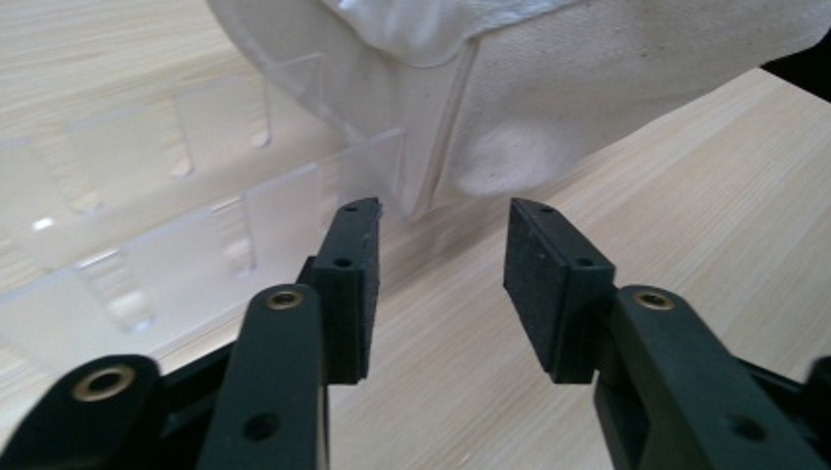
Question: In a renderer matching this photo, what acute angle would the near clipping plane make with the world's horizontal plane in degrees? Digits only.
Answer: 38

